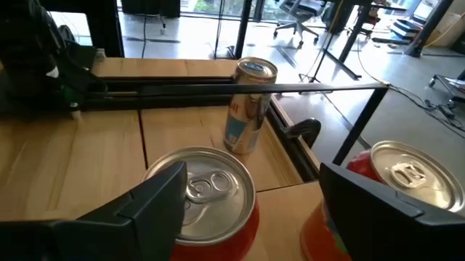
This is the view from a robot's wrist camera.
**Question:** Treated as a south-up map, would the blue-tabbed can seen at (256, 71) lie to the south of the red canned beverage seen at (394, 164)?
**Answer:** yes

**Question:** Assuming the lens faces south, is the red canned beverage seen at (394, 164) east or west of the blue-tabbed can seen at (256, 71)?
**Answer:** west

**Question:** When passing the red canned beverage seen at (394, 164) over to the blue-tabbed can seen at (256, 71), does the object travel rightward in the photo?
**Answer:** no

